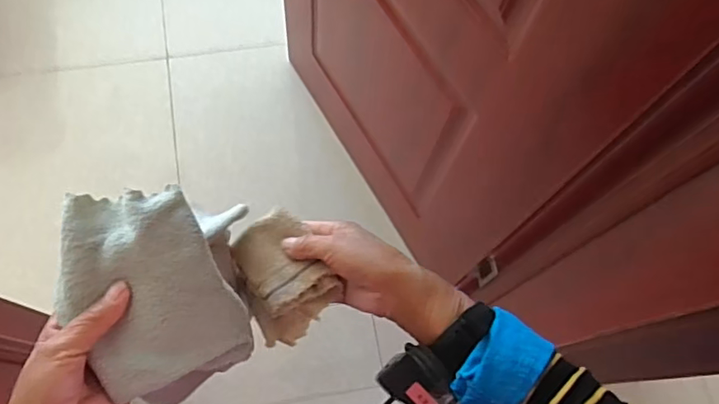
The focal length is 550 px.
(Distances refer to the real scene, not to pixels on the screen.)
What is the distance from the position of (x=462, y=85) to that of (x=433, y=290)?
45.2 cm

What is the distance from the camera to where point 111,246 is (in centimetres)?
37.7

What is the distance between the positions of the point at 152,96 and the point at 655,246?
52.44 inches

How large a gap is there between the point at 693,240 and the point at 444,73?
0.405 m

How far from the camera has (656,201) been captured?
609 millimetres

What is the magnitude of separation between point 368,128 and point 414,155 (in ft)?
0.637

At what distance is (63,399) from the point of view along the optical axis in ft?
1.103

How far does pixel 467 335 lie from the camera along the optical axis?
15.96 inches

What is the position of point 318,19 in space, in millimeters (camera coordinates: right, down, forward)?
(-90, -403, 1215)

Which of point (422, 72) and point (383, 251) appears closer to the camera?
point (383, 251)

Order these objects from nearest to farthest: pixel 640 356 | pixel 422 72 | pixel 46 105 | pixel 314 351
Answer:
1. pixel 640 356
2. pixel 422 72
3. pixel 314 351
4. pixel 46 105

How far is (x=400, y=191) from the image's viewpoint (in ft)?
4.191

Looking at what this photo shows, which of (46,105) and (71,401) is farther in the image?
(46,105)

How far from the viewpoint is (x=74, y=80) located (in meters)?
1.549

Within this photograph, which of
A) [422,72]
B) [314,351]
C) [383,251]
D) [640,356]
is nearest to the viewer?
[383,251]

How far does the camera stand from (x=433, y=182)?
110.2 centimetres

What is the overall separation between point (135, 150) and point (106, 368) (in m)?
1.238

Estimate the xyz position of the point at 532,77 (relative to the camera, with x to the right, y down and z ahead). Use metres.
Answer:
(0.206, -0.148, 0.657)

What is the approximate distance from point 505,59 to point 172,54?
46.49 inches

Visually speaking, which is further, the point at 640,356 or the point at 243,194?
the point at 243,194

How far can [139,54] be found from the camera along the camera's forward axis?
1.587m

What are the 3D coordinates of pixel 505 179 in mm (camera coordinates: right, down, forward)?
(225, -35, 846)

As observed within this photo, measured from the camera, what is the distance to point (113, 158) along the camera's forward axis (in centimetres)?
148.5
